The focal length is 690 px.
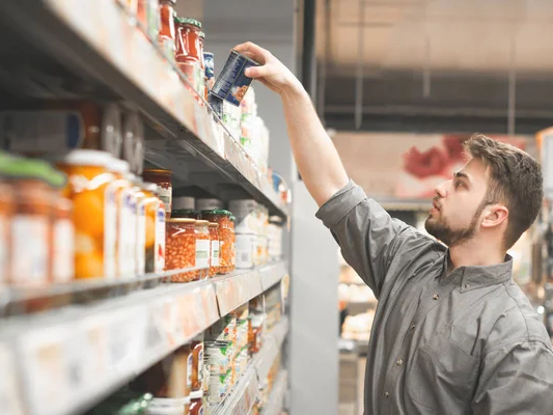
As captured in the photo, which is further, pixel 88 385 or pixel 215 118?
pixel 215 118

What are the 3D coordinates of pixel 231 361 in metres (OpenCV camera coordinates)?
(-0.14, 0.49, 2.19)

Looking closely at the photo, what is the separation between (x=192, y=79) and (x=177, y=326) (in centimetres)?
62

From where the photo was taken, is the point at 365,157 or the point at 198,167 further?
the point at 365,157

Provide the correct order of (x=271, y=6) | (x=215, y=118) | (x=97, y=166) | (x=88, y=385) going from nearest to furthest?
1. (x=88, y=385)
2. (x=97, y=166)
3. (x=215, y=118)
4. (x=271, y=6)

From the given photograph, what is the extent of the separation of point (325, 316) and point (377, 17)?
142 inches

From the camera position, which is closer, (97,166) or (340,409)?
(97,166)

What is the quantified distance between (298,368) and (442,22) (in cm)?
423

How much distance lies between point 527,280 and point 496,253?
6.27 meters

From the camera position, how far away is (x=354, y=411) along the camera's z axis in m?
6.04

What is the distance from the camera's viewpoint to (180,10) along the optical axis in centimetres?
469

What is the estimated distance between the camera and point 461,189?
2.26 m

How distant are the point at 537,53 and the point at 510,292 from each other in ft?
23.8

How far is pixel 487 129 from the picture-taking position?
11.3 metres

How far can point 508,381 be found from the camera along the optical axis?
186 centimetres

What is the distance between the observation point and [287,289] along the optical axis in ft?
15.6

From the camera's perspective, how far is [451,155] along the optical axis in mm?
7864

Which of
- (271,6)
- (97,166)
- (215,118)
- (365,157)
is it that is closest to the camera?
(97,166)

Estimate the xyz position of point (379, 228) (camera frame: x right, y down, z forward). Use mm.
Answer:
(360, 75, 2406)

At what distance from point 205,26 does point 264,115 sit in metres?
0.69

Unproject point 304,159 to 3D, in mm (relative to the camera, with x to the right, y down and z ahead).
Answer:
(95, -164, 2337)

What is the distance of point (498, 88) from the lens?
1030 centimetres

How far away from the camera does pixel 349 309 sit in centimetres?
739
